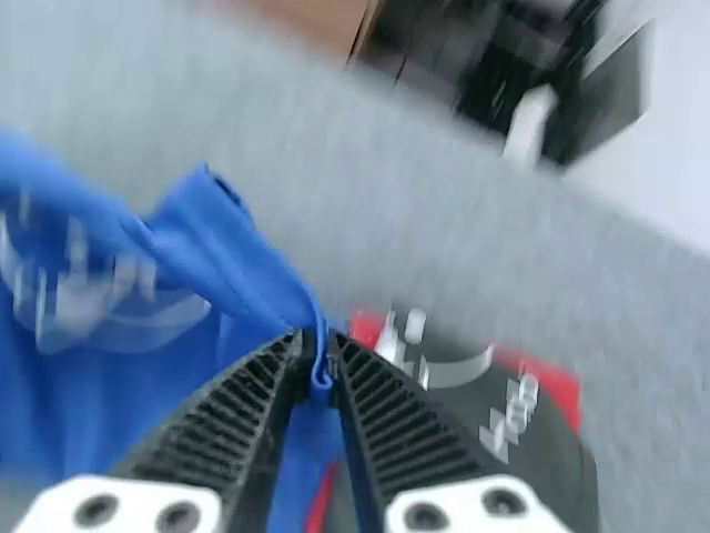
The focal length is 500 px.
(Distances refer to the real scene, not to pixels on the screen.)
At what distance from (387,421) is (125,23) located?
0.378 m

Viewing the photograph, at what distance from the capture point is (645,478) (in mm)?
372

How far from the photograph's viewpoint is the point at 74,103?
342mm

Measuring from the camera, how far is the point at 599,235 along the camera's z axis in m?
0.419

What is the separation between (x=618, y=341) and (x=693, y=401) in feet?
0.259

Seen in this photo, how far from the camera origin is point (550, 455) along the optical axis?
0.983ft

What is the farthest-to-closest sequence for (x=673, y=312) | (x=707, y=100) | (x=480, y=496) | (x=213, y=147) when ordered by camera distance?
(x=707, y=100), (x=673, y=312), (x=213, y=147), (x=480, y=496)

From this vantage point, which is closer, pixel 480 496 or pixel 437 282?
pixel 480 496

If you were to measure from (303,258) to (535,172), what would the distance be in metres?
0.212

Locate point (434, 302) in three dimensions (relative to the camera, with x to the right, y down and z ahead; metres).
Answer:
(0.062, 0.031, 0.366)

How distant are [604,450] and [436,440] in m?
0.344

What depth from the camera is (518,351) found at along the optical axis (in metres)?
0.373

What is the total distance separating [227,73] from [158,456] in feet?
1.120

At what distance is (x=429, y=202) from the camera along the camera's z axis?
0.388 meters

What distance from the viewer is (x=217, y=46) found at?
38.0 cm

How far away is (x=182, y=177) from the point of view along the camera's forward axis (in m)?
0.345

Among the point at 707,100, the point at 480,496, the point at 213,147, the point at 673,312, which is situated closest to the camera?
the point at 480,496

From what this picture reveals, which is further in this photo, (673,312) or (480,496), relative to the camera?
(673,312)

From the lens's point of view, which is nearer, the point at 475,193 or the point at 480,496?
the point at 480,496

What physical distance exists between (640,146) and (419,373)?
73.7cm

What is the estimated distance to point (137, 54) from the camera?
363mm

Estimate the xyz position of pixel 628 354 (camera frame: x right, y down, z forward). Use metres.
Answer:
(0.219, 0.074, 0.396)

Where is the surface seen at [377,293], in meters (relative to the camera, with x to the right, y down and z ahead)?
(0.021, 0.024, 0.357)
